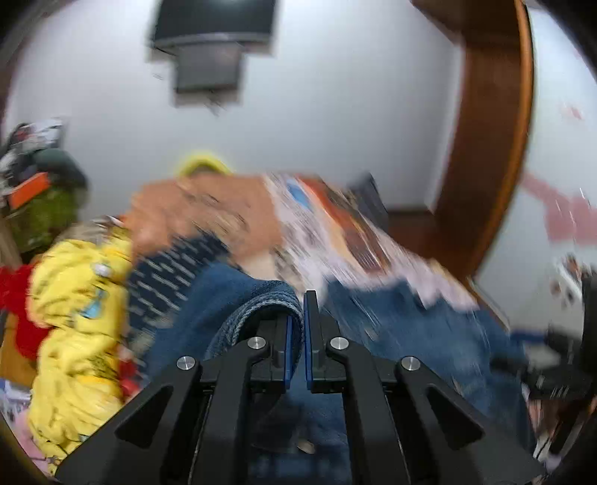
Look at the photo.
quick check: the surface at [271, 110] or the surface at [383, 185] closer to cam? The surface at [271, 110]
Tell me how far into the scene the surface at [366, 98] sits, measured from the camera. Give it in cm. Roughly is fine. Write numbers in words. One hundred thirty-five centimetres
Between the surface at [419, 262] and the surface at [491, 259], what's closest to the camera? The surface at [419, 262]
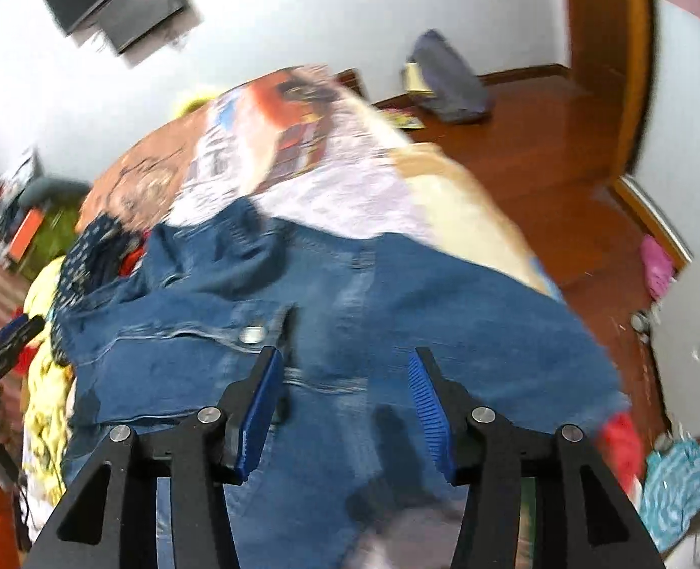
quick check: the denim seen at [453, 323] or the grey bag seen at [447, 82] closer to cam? The denim
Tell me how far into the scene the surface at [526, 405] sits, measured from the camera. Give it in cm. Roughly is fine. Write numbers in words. Seventeen centimetres
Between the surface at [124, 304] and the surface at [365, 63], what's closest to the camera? The surface at [124, 304]
